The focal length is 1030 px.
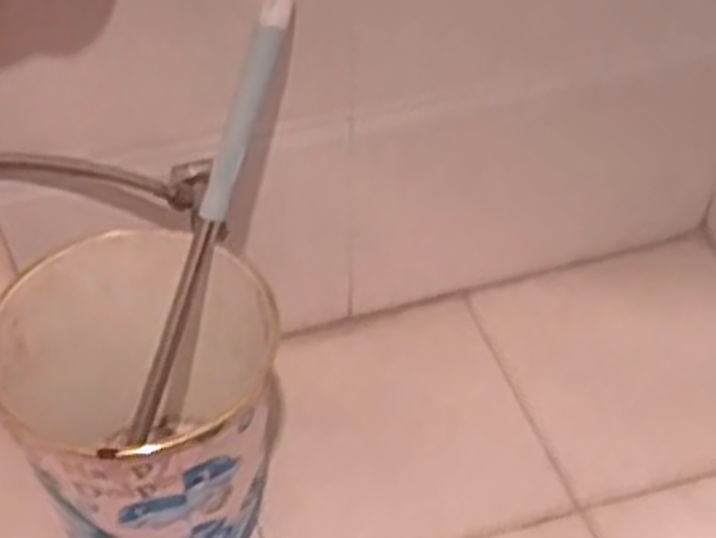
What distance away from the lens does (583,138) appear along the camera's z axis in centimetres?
123.1

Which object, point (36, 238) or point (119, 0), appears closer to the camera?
point (119, 0)

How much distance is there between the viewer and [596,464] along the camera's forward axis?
1.14 meters

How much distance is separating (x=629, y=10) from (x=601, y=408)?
16.87 inches

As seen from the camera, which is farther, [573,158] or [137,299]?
[573,158]

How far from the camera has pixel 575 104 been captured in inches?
47.04

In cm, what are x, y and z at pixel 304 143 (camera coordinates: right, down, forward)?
(-5.6, -12.8, 106.0)

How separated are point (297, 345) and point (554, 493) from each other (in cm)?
33.4

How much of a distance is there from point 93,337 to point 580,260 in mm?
626

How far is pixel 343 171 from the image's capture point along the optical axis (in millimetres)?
1106

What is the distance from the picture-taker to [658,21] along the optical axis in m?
1.13

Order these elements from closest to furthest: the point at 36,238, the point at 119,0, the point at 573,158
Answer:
the point at 119,0 → the point at 36,238 → the point at 573,158

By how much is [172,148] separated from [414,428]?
1.316 feet

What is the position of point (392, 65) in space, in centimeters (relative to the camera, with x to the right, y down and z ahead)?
(3.2, -20.2, 104.5)

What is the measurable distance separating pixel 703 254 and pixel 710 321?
0.10 metres

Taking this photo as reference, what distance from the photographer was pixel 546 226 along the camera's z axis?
128.4cm

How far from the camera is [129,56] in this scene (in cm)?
93.4

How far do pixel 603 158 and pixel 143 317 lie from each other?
572 mm

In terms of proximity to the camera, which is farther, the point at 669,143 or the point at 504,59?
the point at 669,143

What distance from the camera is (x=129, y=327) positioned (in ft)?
3.38

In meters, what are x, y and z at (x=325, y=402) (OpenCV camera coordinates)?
(-0.037, 0.147, 1.140)

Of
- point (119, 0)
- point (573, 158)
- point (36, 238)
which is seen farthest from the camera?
point (573, 158)

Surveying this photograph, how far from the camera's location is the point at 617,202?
1.28 meters
